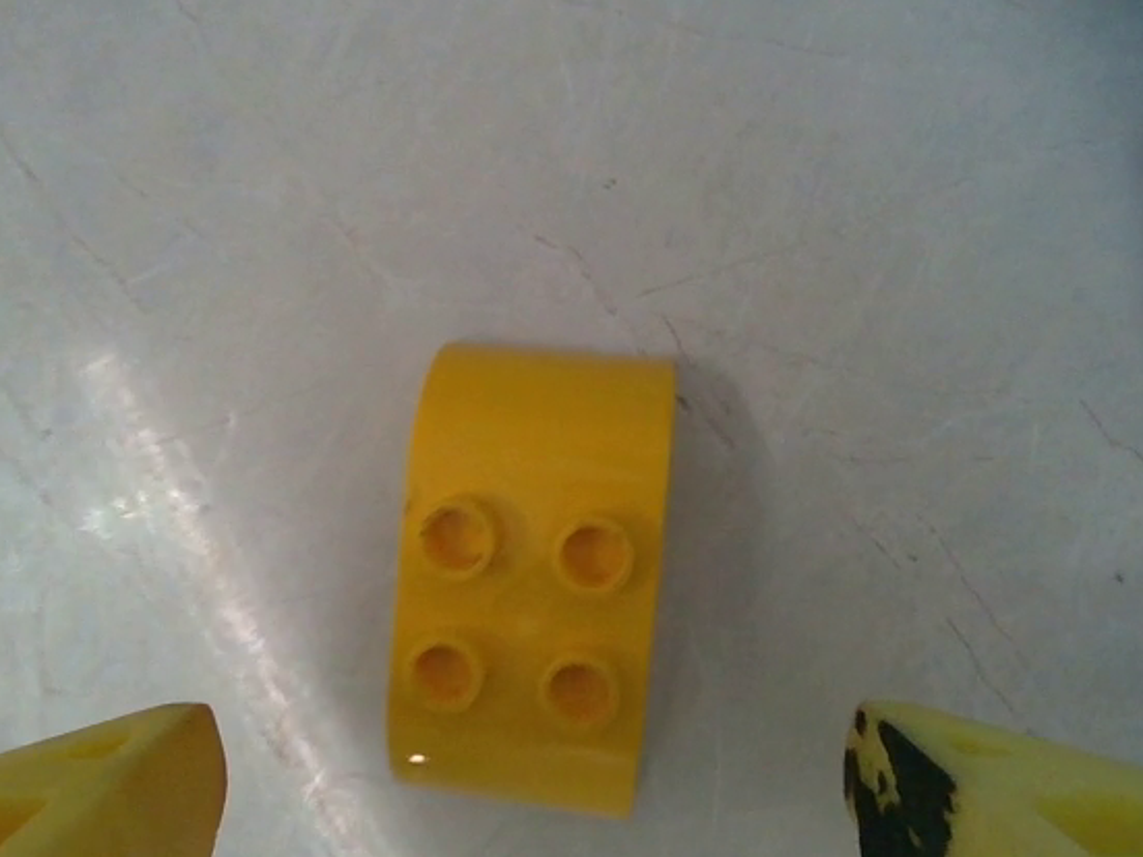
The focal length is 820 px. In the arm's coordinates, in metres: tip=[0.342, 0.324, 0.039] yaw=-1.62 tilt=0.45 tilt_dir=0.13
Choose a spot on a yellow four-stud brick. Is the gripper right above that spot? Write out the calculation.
Yellow four-stud brick: at (531, 570)
Spot straight below the gripper: (536, 733)
Error right in the image ≈ 0.000 m
Error up in the image ≈ 0.020 m
Image right, in the arm's axes = (cos(yaw), sin(yaw)) = (cos(-1.62), sin(-1.62)) = (-0.049, -0.999)
Image up, in the arm's axes = (-sin(yaw), cos(yaw)) = (0.999, -0.049)
Move = error right × image right + error up × image up = 0.000 × (-0.049, -0.999) + 0.020 × (0.999, -0.049) = (0.020, -0.001) m
New position = tip + move = (0.342, 0.324) + (0.020, -0.001) = (0.362, 0.323) m
Length of the move = √(0.020² + (-0.001)²) = 0.02002 m
Lined up (within 0.02 m)? 0.02002 ≥ 0.02, so no
